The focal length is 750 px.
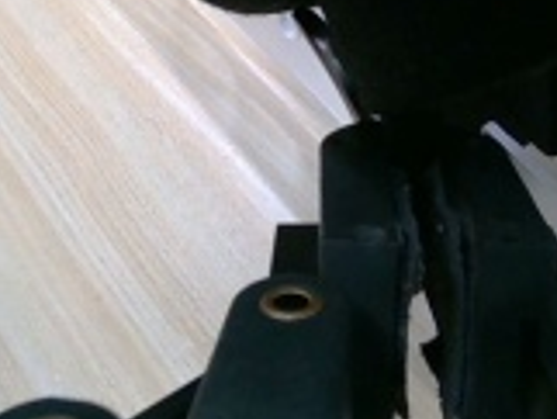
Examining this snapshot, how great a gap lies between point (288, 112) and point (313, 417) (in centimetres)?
20.2

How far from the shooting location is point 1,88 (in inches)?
10.46

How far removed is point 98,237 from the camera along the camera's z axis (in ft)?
0.773

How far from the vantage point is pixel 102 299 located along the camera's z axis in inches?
8.88

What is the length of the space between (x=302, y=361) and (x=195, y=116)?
19.9 centimetres

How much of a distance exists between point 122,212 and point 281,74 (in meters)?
0.073

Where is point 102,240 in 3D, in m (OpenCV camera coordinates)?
(-0.053, 0.009, 0.235)

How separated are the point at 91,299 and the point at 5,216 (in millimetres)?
42

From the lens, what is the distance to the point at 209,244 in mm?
233

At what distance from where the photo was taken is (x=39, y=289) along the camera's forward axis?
0.228 m

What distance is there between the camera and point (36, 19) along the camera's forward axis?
28.2 centimetres

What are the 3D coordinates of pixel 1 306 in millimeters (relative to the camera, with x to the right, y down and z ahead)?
(-79, 27, 226)

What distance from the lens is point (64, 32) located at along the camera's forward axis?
27.8cm

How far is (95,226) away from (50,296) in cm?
2.5

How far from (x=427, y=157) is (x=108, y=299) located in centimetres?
14.7

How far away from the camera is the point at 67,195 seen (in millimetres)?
244

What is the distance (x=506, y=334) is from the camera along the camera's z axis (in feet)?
0.258

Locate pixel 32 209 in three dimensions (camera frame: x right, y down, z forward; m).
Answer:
(-0.076, -0.001, 0.241)
